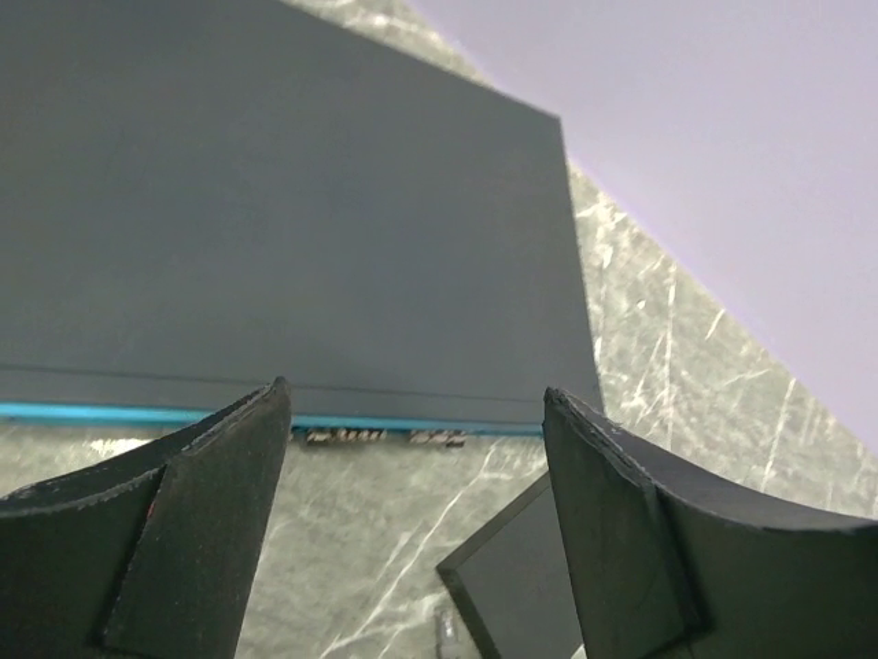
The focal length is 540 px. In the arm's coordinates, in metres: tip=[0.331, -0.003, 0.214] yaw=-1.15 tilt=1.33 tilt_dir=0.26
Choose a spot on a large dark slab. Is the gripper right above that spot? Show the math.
Large dark slab: pixel (233, 175)
Where the gripper would land: (256, 468)
Error right in the picture ≈ -0.039 m
Error up in the picture ≈ 0.162 m
Picture right, in the arm's axes = (cos(yaw), sin(yaw)) = (cos(-1.15), sin(-1.15)) = (0.408, -0.913)
Picture up, in the arm's axes = (-sin(yaw), cos(yaw)) = (0.913, 0.408)
Move = error right × picture right + error up × picture up = -0.039 × (0.408, -0.913) + 0.162 × (0.913, 0.408) = (0.132, 0.102) m
Target = tip + move = (0.331, -0.003) + (0.132, 0.102) = (0.463, 0.099) m
Distance to move = √(0.132² + 0.102²) = 0.167 m
Lined up (within 0.02 m)? 0.167 ≥ 0.02, so no
